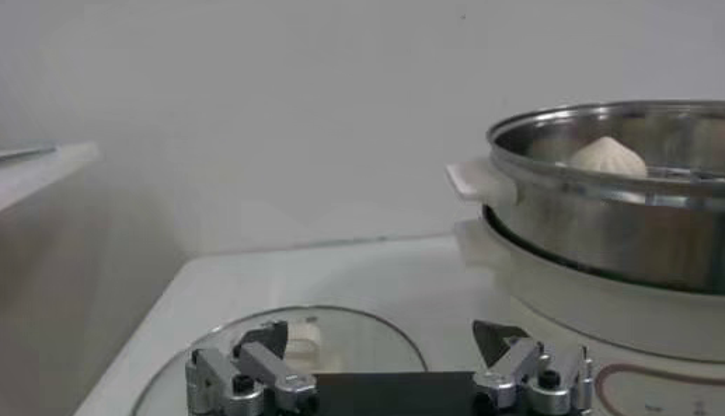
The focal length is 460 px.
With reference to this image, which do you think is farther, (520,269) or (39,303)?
(39,303)

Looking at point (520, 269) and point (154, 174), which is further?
point (154, 174)

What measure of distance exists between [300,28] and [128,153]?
32.0 cm

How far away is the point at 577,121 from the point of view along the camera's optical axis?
1.663ft

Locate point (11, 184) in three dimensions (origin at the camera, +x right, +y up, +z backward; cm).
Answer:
(-34.1, 2.3, -44.0)

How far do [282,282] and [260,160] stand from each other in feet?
0.627

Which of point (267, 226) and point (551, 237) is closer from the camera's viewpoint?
point (551, 237)

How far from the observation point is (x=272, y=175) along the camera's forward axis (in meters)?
0.717

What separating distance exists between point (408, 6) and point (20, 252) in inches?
28.41

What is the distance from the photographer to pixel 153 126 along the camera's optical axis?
68.4 centimetres

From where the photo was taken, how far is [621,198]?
0.300 meters

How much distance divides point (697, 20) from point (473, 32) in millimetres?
308

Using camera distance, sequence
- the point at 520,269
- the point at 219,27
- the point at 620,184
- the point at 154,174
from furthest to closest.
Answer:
the point at 154,174 → the point at 219,27 → the point at 520,269 → the point at 620,184

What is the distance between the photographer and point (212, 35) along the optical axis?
643 millimetres

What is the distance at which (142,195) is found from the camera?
71.8cm

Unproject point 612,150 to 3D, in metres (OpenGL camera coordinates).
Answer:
(0.245, 0.056, -0.460)

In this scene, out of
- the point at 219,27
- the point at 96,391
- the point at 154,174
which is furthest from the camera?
the point at 154,174

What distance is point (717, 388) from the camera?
0.313 m

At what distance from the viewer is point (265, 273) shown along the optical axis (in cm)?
68.1

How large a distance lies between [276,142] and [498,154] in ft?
1.300

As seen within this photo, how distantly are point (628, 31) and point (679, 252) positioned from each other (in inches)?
19.22

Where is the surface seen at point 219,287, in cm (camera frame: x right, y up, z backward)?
(-20.4, -11.4, -65.1)

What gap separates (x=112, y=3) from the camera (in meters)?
0.624
